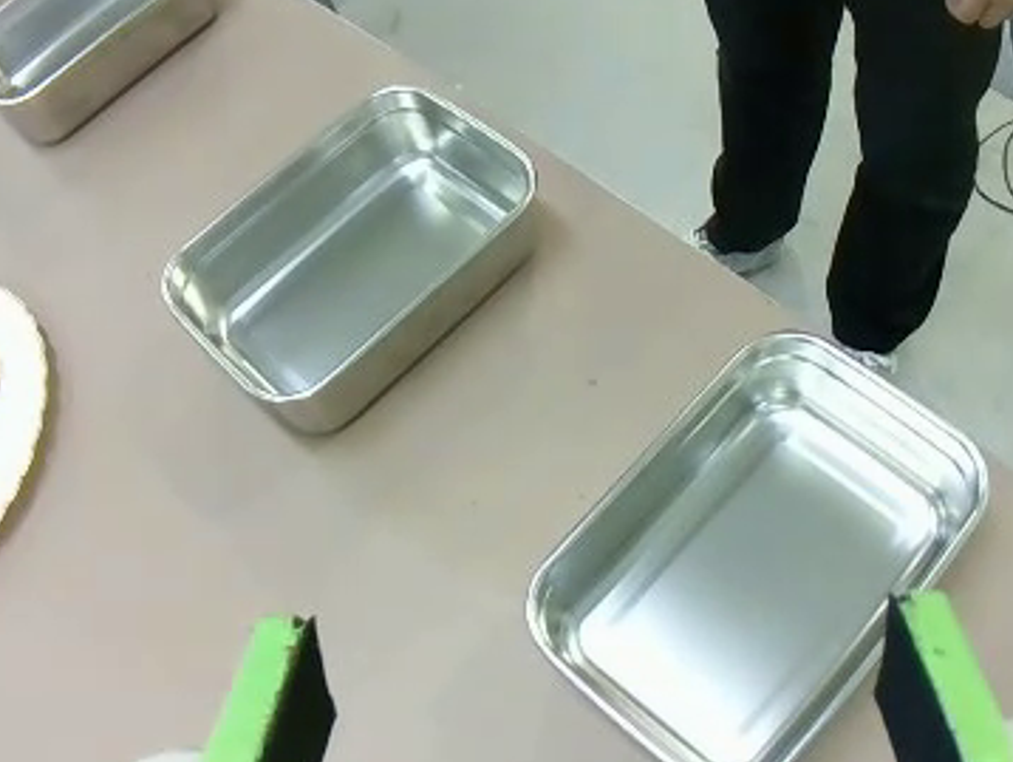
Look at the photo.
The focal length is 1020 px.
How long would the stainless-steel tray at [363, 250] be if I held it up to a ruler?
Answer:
19.1 centimetres
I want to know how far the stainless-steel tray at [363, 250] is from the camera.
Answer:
57.0 centimetres
